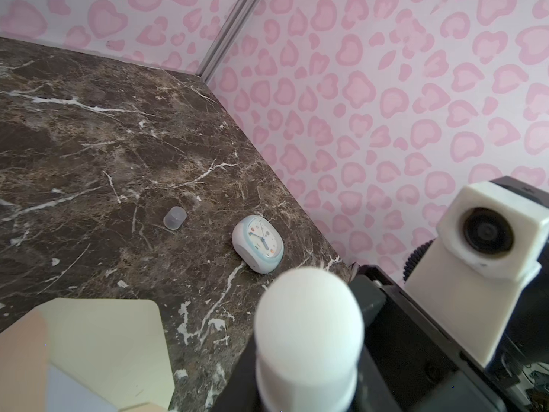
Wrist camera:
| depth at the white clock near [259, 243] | 17.7 inches |
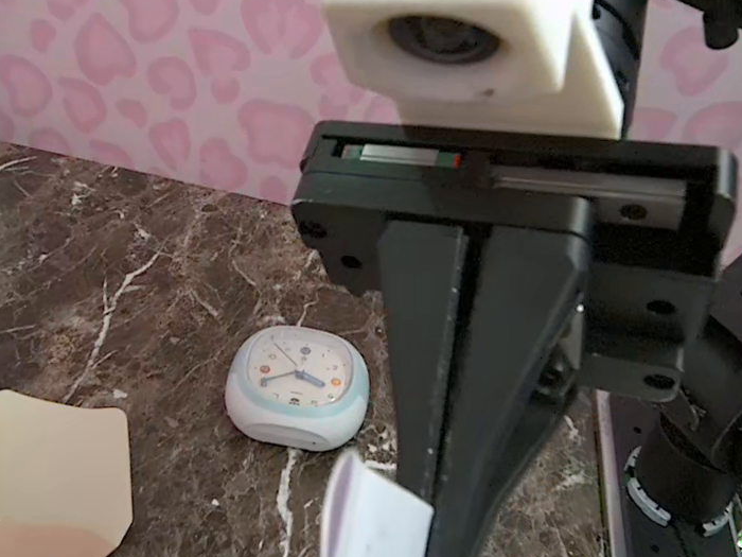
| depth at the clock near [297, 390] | 20.2 inches |
